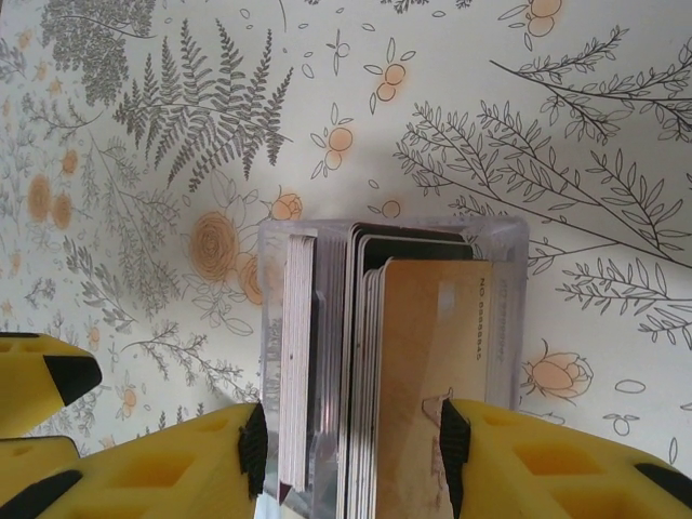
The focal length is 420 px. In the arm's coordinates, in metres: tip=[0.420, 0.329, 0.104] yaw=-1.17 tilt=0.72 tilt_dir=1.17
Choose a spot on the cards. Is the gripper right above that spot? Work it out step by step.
Cards: at (433, 346)
Going straight down, the gripper lands at: (361, 415)
Offset right in the picture ≈ 0.013 m
Offset up in the picture ≈ 0.014 m
Picture right, in the arm's axes = (cos(yaw), sin(yaw)) = (cos(-1.17), sin(-1.17)) = (0.390, -0.921)
Picture up, in the arm's axes = (-sin(yaw), cos(yaw)) = (0.921, 0.390)
Move = offset right × picture right + offset up × picture up = 0.013 × (0.390, -0.921) + 0.014 × (0.921, 0.390) = (0.018, -0.007) m
Target = tip + move = (0.420, 0.329) + (0.018, -0.007) = (0.438, 0.322) m
Distance to move = √(0.018² + (-0.007)²) = 0.019 m
Lined up (within 0.02 m)? 0.019 < 0.02, so yes
